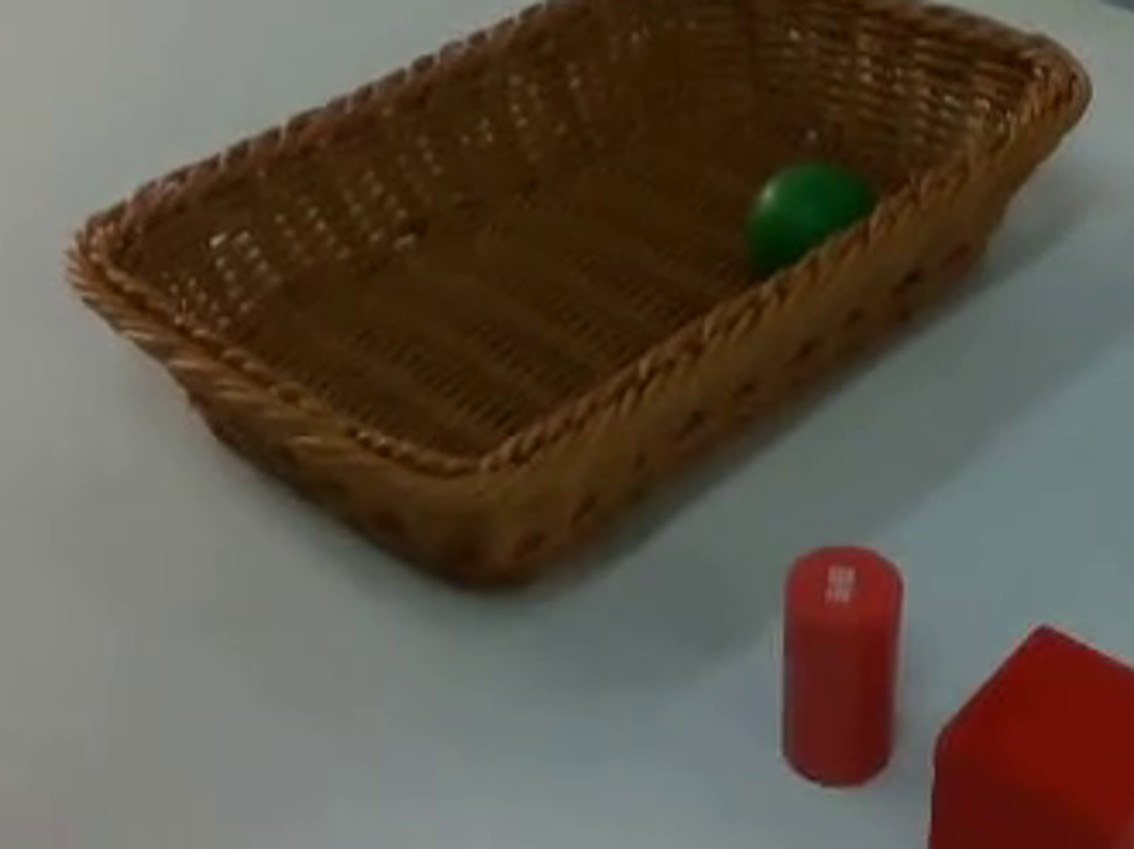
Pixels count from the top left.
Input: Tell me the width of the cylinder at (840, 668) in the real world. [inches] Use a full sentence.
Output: The width across the cylinder at (840, 668) works out to 1.1 inches.
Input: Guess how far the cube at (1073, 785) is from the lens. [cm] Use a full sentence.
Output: The camera sees the cube at (1073, 785) at a depth of 47.4 centimetres.
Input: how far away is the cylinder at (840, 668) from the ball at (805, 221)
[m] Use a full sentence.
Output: The straight-line distance between the ball at (805, 221) and the cylinder at (840, 668) is 0.190 metres.
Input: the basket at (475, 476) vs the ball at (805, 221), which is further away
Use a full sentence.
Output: Of the basket at (475, 476) and the ball at (805, 221), the one sitting further away is the ball.
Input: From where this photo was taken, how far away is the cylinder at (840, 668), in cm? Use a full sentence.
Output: The camera sees the cylinder at (840, 668) at a depth of 51.0 centimetres.
